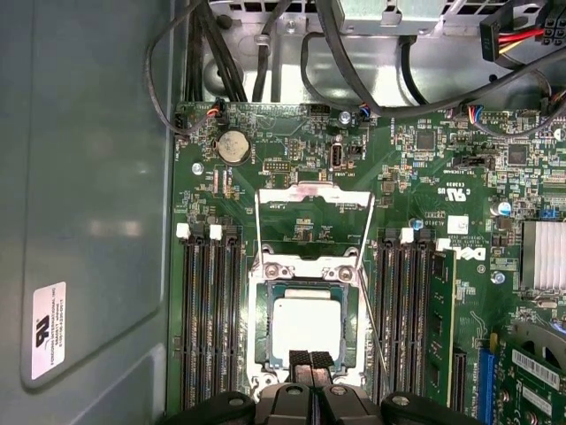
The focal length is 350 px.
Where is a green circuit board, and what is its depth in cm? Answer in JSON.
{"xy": [431, 168], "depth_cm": 22.3}
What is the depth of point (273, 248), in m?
0.228
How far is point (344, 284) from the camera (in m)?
0.221
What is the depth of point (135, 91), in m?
0.179
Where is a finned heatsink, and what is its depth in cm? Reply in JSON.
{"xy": [543, 236], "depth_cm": 21.3}
